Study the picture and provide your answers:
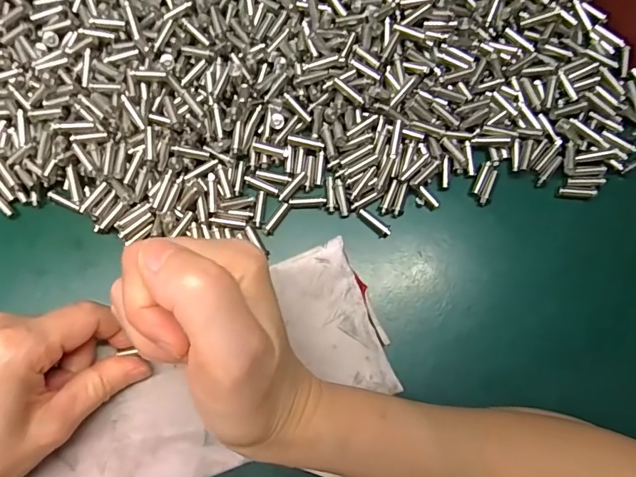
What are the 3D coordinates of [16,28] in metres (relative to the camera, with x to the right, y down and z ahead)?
(-0.181, -0.125, 0.262)

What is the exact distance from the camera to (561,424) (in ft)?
0.65

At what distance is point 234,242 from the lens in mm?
160

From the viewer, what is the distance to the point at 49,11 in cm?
26.2

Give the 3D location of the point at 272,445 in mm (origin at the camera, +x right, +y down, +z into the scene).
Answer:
(-17, 75, 160)

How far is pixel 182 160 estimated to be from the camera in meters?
0.25

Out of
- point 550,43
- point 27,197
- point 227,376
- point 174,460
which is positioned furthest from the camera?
point 550,43

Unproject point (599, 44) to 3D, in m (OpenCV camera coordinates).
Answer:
(0.166, -0.114, 0.278)

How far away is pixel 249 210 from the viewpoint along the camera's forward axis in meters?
0.25

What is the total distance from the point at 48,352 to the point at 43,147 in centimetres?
12.2

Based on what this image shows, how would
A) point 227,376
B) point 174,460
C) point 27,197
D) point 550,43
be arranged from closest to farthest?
point 227,376, point 174,460, point 27,197, point 550,43

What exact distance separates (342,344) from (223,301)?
11.8cm

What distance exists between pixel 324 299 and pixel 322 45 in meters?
0.15

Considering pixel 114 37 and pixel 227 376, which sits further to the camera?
pixel 114 37

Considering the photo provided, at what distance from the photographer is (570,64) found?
27.1cm

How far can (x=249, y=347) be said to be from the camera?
0.447 ft

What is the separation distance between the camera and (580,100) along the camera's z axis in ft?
0.88

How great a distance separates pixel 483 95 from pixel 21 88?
271mm

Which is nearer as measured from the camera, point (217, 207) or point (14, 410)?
point (14, 410)

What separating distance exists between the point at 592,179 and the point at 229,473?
0.25 m

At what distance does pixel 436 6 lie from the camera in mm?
271

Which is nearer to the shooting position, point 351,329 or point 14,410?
point 14,410

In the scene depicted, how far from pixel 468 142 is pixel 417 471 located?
0.584 ft
